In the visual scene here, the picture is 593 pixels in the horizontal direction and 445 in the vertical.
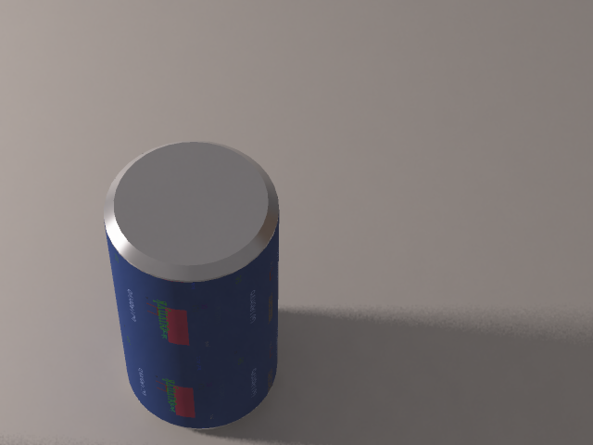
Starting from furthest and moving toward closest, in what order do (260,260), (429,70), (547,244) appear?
1. (429,70)
2. (547,244)
3. (260,260)

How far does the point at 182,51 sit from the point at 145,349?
223 mm

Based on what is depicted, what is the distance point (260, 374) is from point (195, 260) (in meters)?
0.096

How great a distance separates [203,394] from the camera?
1.950 feet

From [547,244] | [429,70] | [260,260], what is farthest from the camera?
[429,70]

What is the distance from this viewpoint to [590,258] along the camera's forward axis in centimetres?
68.0

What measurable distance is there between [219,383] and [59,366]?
8.9cm

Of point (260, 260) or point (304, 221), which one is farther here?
point (304, 221)

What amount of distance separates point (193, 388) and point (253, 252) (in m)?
0.085

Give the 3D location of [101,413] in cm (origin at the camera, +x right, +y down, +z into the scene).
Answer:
(-8.4, 8.2, 62.7)

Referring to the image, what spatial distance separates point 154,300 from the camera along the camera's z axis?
542mm

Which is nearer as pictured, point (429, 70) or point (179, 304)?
point (179, 304)

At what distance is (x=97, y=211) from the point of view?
69.1 centimetres

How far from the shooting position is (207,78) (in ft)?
2.435

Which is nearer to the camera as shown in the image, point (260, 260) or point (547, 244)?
point (260, 260)

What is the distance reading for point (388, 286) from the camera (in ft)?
2.193

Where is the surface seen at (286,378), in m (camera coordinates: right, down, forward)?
(-0.004, 0.069, 0.639)

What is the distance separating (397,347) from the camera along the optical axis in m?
0.649

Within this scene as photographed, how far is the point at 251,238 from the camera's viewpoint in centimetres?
53.3

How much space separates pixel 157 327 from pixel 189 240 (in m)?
0.045

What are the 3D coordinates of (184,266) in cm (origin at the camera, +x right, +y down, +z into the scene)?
(-4.1, 1.6, 52.6)

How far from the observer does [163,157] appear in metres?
0.555
